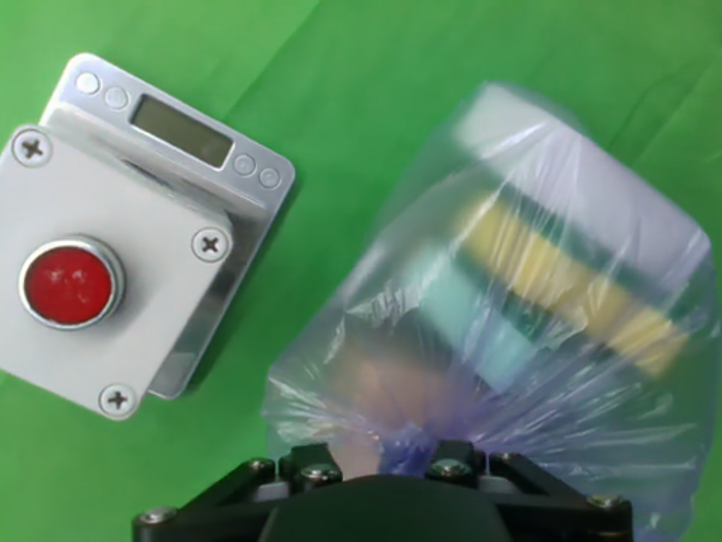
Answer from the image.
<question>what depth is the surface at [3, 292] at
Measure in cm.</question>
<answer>It's about 21.8 centimeters away.</answer>
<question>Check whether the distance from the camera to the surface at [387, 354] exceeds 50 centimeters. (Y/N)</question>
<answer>N</answer>
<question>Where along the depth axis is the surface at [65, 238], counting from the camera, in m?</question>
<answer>Somewhere near 0.212 meters.</answer>
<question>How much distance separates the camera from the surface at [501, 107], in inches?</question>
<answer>Its depth is about 10.8 inches.</answer>
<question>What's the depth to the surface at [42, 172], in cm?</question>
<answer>The camera is 21.5 centimeters from the surface at [42, 172].</answer>
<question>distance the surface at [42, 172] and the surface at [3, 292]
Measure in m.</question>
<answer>My estimate is 0.039 meters.</answer>
